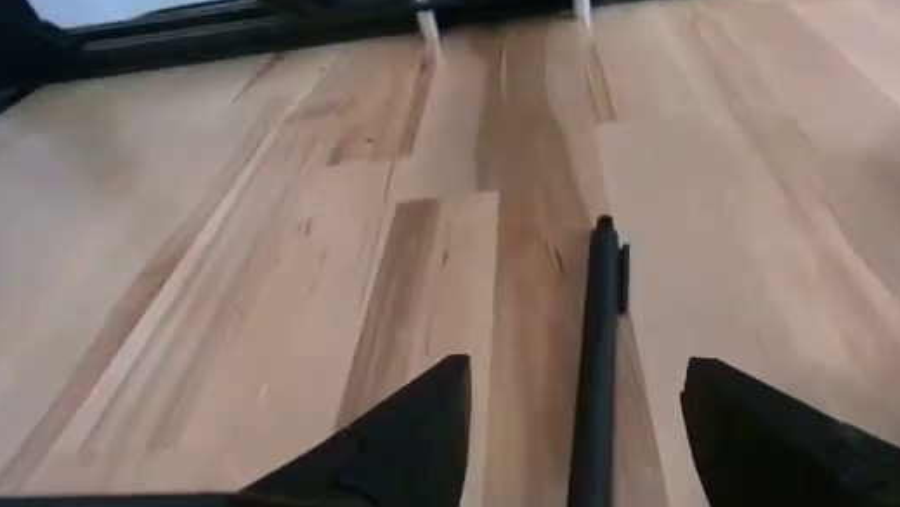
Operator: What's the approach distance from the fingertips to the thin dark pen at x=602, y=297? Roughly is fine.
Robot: 7 centimetres more.
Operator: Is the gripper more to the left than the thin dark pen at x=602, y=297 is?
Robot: yep
